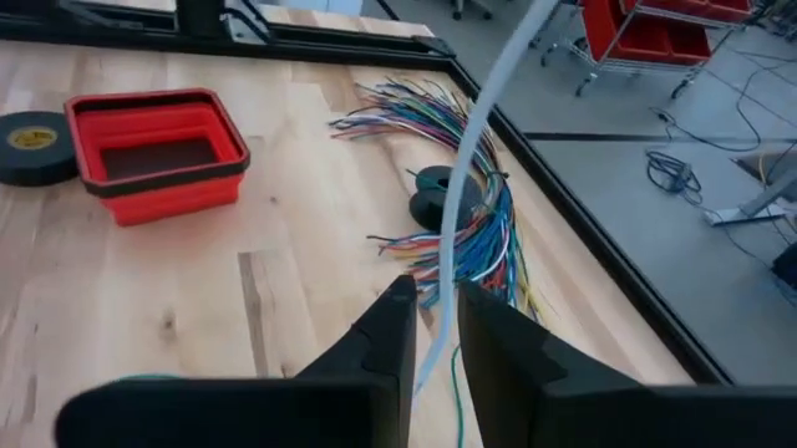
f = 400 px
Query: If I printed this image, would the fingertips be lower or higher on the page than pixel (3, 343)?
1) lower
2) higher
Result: 2) higher
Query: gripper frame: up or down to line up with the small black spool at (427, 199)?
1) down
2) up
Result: 1) down
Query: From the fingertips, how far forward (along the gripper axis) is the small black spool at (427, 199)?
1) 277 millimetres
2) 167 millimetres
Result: 1) 277 millimetres
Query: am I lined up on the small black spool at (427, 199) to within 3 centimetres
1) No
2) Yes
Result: 1) No
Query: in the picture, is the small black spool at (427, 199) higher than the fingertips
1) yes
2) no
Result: 1) yes
